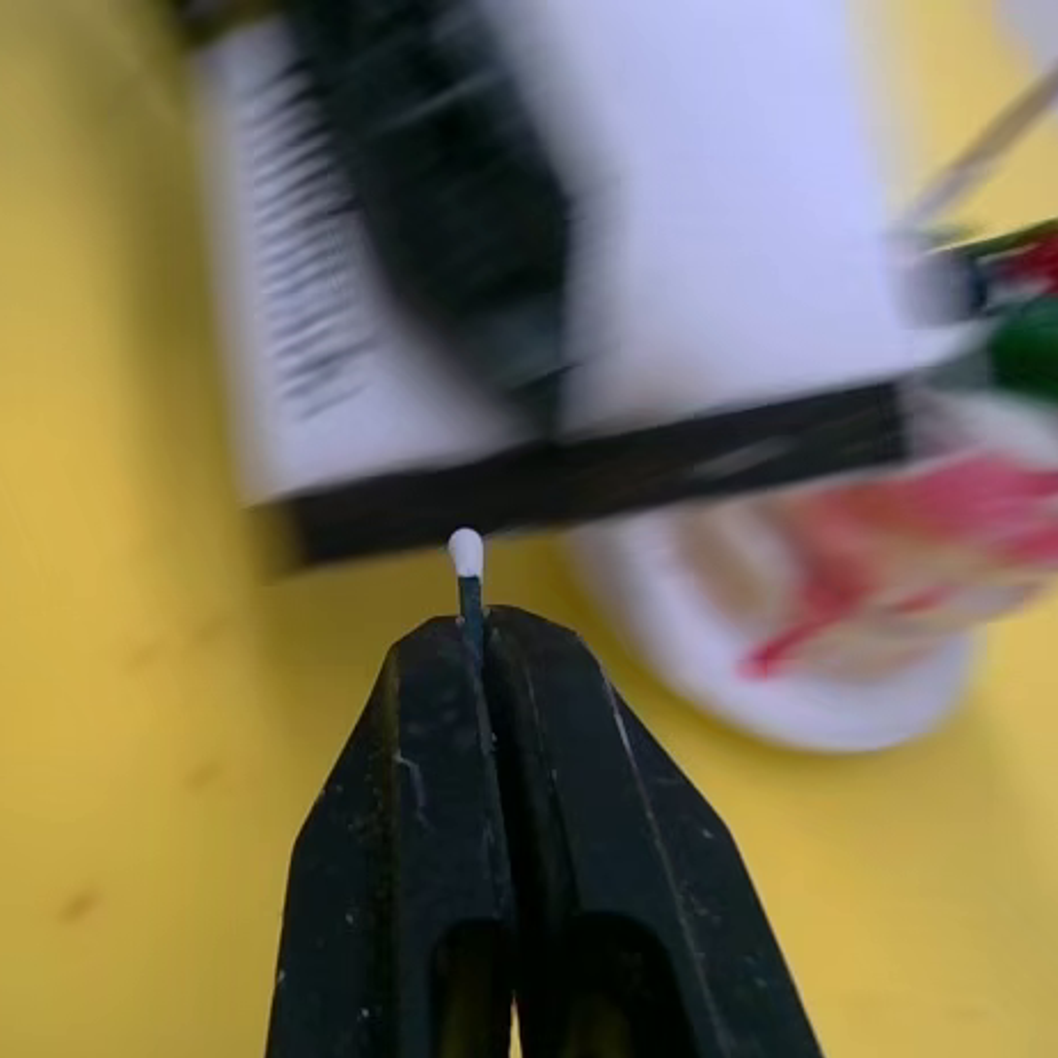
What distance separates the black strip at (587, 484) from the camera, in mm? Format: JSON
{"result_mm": 108}
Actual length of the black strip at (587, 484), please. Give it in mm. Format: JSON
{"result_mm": 82}
